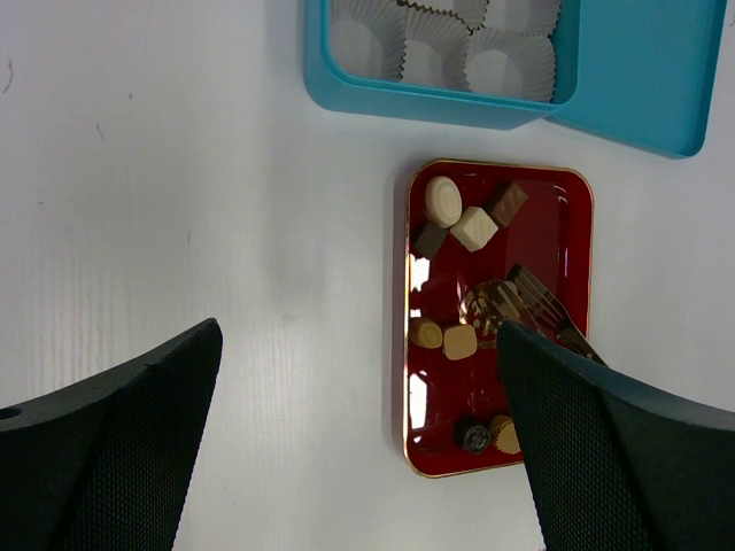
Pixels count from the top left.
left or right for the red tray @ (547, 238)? right
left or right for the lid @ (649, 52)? right
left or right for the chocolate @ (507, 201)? right
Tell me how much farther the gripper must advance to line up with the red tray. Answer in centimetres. approx. 18.5 cm
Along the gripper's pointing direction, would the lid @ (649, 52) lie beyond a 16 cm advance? yes
